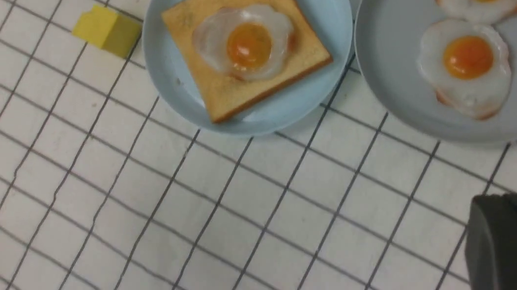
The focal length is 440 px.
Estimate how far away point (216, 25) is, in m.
0.38
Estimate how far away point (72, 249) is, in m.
0.41
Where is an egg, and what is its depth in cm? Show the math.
Position in the image: (244, 41)
Opposite edges: (198, 25), (288, 52)
Size in the image = √((288 - 198)² + (52 - 25)²) = 94 px
Physical size ≈ 8.3 cm
Distance = focal length · physical size / size in the image = 440 · 8.3 / 94 = 38.9 cm
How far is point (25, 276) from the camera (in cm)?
41.4
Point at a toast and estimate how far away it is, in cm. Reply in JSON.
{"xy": [230, 93], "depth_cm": 37.9}
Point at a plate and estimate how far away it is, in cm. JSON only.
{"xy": [170, 73], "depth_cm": 40.8}
